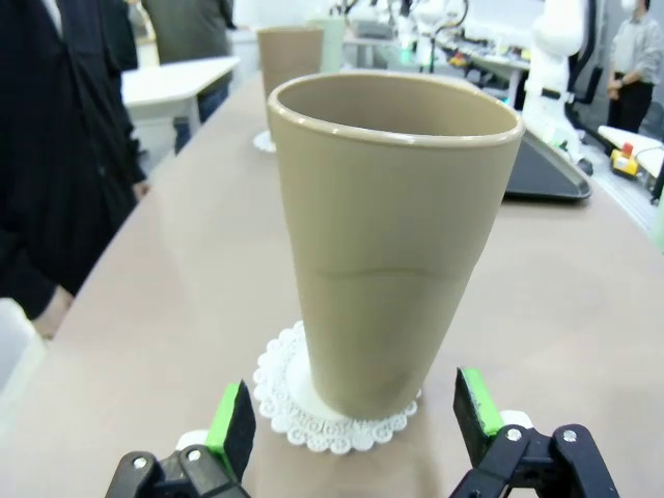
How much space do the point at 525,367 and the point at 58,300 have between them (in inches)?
22.52

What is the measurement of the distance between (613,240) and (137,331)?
0.458 meters

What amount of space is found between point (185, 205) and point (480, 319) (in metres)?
0.297

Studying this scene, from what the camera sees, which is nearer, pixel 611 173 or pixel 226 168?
pixel 226 168

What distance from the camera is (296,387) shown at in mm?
205

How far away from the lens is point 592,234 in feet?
1.115

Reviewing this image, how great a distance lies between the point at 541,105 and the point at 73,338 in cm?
102.1

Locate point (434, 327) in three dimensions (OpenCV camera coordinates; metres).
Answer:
(0.039, 0.028, 0.139)

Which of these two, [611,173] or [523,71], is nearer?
[611,173]

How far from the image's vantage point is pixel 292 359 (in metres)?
0.222

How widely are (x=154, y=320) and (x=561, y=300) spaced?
309 mm

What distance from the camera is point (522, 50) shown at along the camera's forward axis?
1.921 meters

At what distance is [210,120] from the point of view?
597 mm

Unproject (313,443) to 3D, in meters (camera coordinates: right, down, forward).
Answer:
(-0.010, 0.097, 0.178)

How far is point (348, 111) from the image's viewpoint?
0.492ft

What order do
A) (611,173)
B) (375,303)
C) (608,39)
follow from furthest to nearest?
(608,39), (611,173), (375,303)

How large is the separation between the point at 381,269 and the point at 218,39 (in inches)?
68.56

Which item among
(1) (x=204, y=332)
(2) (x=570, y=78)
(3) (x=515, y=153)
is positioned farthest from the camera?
(2) (x=570, y=78)

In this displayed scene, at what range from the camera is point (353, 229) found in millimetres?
103

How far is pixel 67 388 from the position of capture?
0.190 metres

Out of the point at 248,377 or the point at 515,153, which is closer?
the point at 515,153

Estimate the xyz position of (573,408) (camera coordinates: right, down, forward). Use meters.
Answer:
(0.148, 0.095, 0.186)

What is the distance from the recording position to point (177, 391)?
19.9cm
